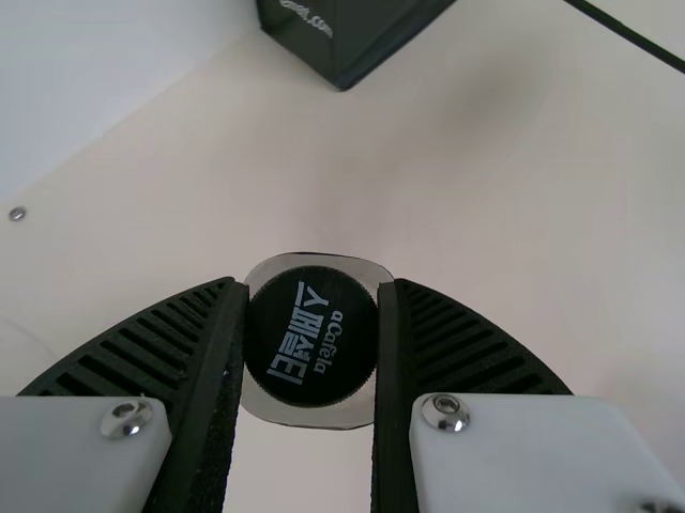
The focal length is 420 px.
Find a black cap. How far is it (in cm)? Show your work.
Location: (313, 317)
Edge pixels: (308, 406), (313, 266)
Apparent size = √((313 - 308)² + (406 - 266)²) = 140 px
True size ≈ 3.7 cm
Depth = focal length × true size / apparent size = 420 × 3.7 / 140 = 11.1 cm
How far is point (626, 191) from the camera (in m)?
0.399
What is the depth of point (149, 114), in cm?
42.6
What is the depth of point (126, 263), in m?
0.373
